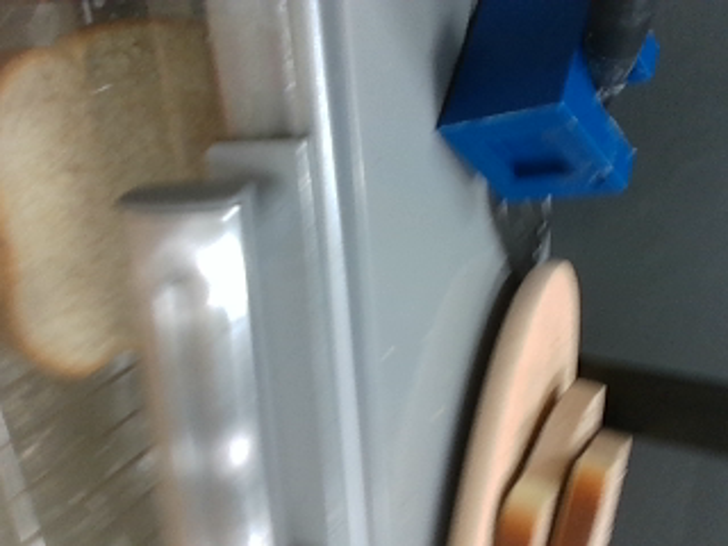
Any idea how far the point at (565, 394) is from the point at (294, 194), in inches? approx 6.9 in
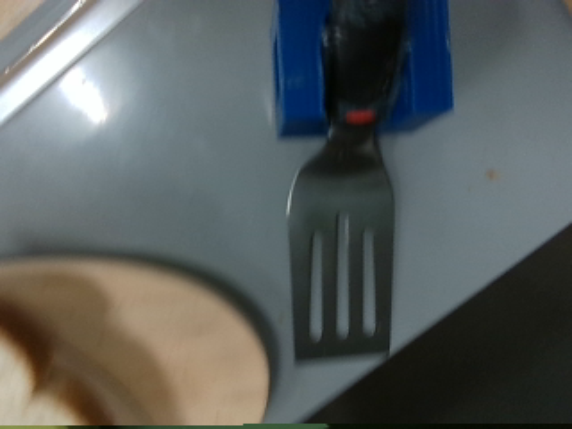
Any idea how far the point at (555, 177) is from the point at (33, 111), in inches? approx 7.9 in
